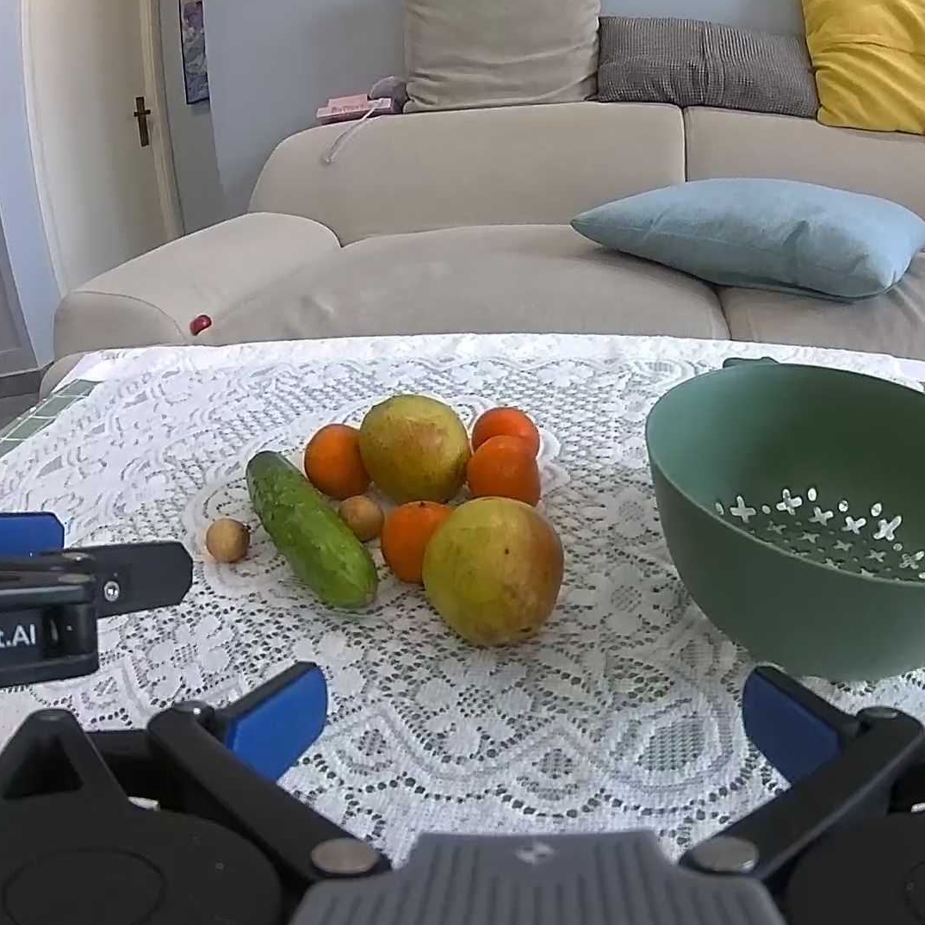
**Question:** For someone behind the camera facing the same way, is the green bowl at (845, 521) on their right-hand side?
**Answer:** yes

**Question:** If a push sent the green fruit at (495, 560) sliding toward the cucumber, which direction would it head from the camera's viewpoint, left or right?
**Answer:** left

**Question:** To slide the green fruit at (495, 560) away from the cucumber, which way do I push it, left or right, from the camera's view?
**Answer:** right

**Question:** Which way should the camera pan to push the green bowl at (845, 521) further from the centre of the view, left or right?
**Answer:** left

